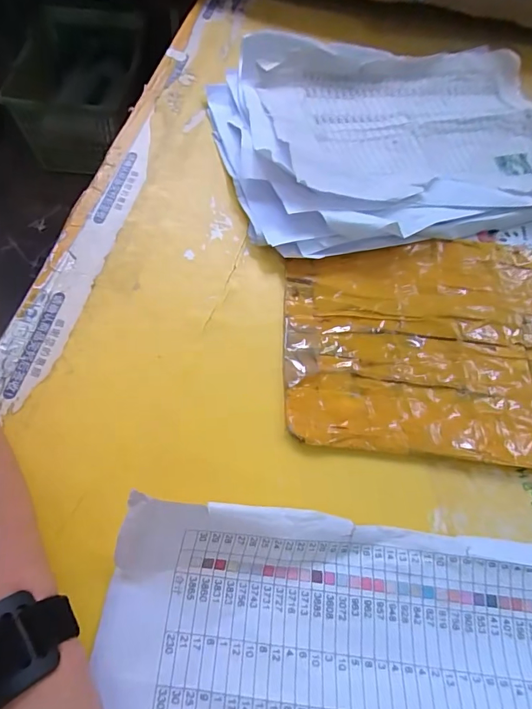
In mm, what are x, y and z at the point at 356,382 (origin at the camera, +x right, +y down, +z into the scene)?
(64, 21, 315)

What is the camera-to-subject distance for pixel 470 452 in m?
0.299

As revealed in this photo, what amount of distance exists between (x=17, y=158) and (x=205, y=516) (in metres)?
1.437

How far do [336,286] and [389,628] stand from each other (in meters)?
0.238

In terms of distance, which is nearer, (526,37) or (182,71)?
(182,71)

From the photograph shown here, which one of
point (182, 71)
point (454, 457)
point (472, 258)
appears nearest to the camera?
point (454, 457)

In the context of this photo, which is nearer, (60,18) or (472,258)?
(472,258)

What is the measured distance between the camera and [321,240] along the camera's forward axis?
35.3 centimetres

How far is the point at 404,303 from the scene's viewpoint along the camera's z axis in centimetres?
35.6

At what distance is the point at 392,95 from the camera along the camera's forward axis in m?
0.470

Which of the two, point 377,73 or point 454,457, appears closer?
point 454,457

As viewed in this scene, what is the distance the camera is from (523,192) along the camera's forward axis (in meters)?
0.416

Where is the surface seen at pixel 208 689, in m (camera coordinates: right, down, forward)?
(-0.031, 0.178, 0.217)

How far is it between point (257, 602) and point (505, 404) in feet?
0.735

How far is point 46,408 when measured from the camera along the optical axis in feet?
0.873

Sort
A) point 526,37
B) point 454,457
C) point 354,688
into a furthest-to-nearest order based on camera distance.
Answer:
point 526,37
point 454,457
point 354,688

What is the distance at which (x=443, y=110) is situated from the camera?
464 millimetres

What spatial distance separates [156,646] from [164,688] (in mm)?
20

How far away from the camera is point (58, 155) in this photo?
3.690 feet

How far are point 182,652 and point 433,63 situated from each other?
58.6cm

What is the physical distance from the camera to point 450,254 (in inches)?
15.31

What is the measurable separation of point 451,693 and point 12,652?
0.224 m

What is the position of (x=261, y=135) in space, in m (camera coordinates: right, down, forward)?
(-0.006, -0.193, 0.381)
